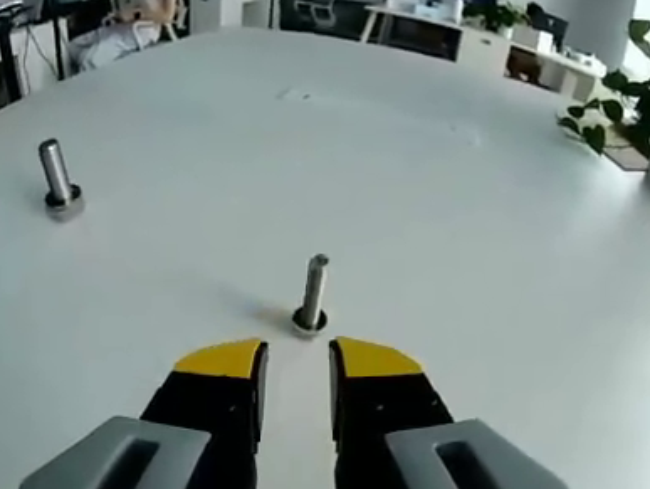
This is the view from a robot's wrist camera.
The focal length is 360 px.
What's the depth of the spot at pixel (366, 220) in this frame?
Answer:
11.6 inches.
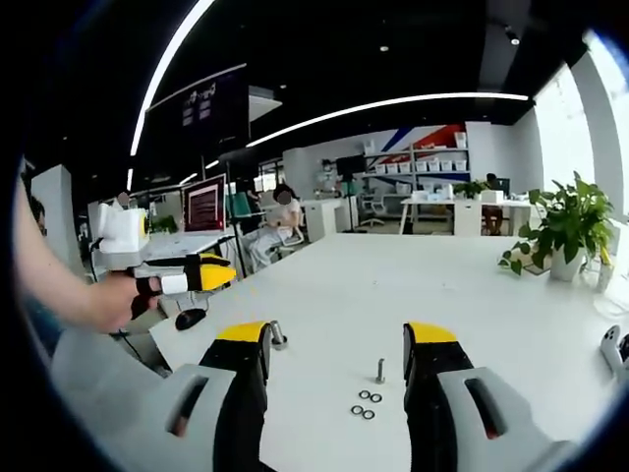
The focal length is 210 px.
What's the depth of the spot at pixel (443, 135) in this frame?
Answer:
187.8 inches.
